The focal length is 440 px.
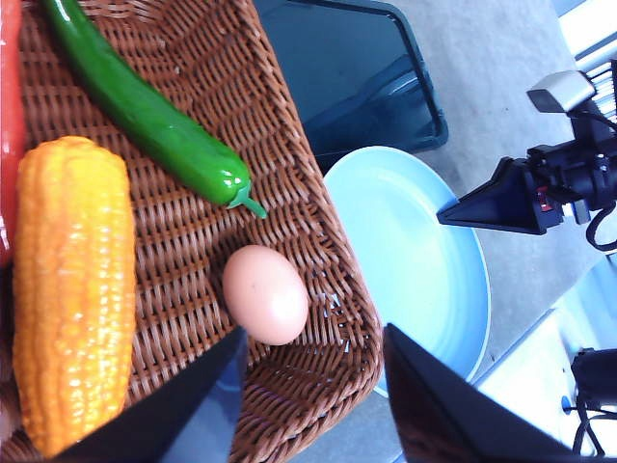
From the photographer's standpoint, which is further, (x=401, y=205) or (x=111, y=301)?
(x=401, y=205)

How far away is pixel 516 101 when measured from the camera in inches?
25.13

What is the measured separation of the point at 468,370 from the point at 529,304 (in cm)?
18.6

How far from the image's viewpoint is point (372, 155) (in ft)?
1.20

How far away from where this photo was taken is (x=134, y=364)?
0.728 ft

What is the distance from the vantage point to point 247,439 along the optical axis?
0.21 m

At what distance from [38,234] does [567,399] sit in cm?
52.6

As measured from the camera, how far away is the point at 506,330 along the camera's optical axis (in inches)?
17.92

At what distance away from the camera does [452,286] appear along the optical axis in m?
0.41

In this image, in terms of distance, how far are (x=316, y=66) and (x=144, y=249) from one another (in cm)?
23.1

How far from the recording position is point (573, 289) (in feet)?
1.88

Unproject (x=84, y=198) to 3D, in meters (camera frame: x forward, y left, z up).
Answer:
(0.184, 0.099, 0.014)

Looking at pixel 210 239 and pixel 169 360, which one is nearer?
pixel 169 360

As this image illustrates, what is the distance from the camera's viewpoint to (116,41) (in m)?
0.27

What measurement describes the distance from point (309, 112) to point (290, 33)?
7.4cm

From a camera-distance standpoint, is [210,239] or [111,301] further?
[210,239]

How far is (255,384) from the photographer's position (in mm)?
254

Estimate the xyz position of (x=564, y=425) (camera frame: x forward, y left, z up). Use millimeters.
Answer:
(466, -258, -207)

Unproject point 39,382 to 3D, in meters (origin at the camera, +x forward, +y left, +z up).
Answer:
(0.167, 0.107, -0.058)

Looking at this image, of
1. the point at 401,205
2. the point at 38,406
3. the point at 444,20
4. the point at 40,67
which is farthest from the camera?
the point at 444,20

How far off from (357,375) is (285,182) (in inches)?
4.71

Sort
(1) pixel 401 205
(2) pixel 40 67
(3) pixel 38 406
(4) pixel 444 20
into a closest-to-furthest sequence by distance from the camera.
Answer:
(3) pixel 38 406 < (2) pixel 40 67 < (1) pixel 401 205 < (4) pixel 444 20

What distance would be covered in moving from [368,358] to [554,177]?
0.715 feet
